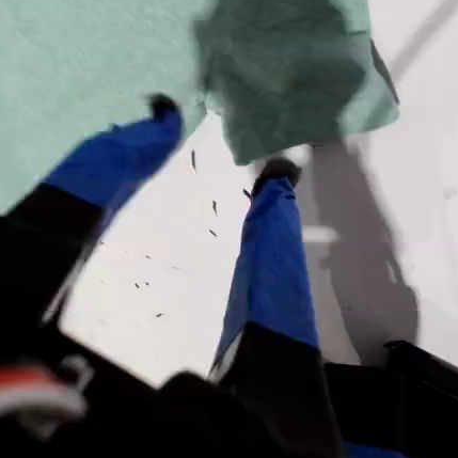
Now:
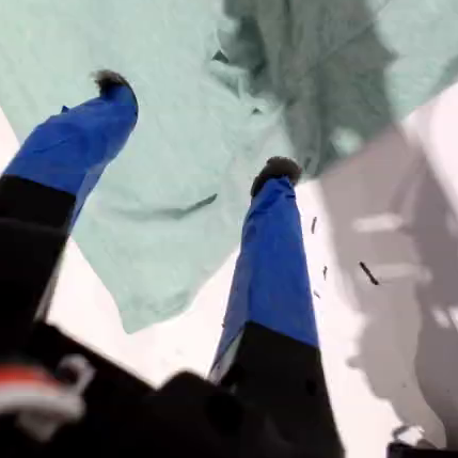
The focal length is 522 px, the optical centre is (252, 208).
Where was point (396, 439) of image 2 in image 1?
hidden
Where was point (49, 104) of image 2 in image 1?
out of view
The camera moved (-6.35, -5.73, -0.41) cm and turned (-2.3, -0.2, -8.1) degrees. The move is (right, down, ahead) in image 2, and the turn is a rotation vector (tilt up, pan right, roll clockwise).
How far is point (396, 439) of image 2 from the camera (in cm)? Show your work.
In image 1: hidden, so can't triangulate
Depth by eye ≈ 31.5 cm
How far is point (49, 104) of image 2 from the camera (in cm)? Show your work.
In image 1: out of view, so can't triangulate
Depth by eye ≈ 31.3 cm
